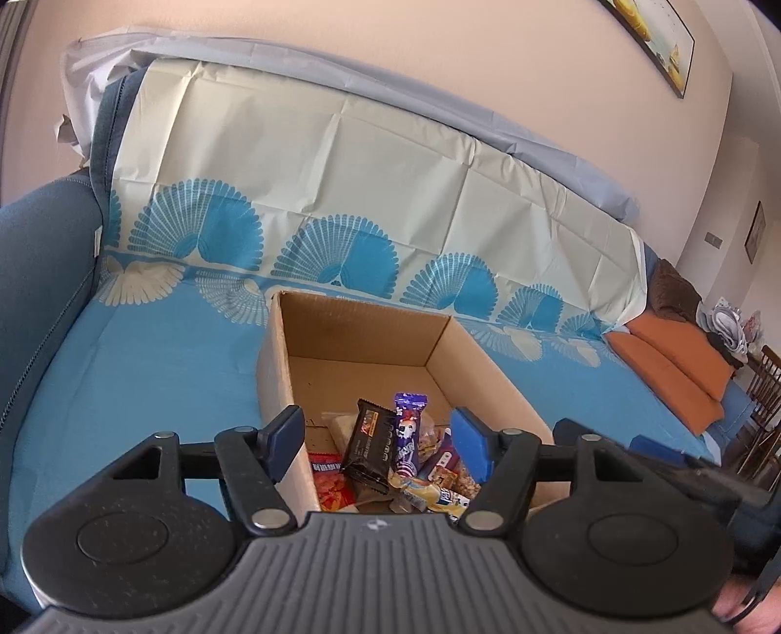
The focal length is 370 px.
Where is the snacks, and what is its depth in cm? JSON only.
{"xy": [386, 457], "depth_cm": 35.4}
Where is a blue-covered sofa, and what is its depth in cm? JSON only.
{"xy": [147, 370], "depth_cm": 41.0}
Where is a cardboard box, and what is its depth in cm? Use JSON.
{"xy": [441, 349], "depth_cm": 57.7}
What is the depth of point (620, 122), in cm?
98.6
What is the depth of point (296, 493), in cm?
24.9
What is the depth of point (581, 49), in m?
0.81
